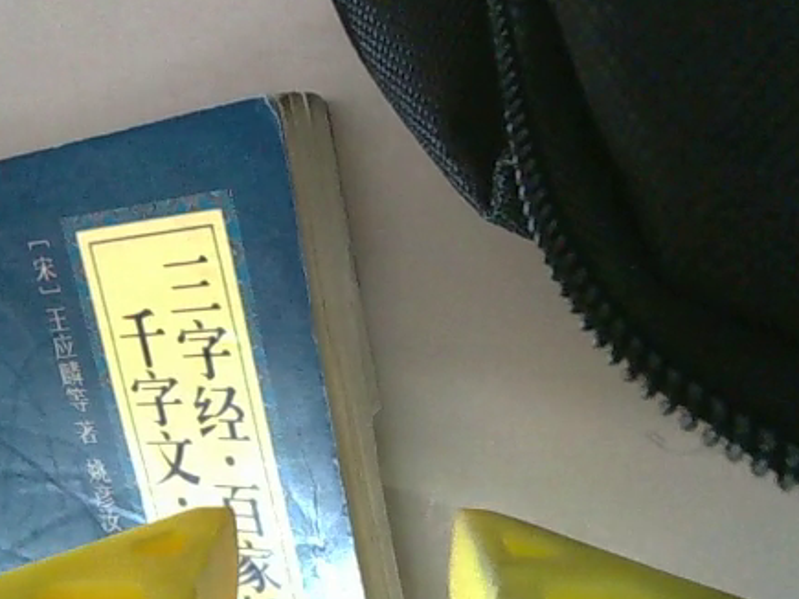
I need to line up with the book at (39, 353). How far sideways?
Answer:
5.4cm left
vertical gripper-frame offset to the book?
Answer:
0.4cm up
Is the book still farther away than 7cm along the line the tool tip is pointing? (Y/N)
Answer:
N
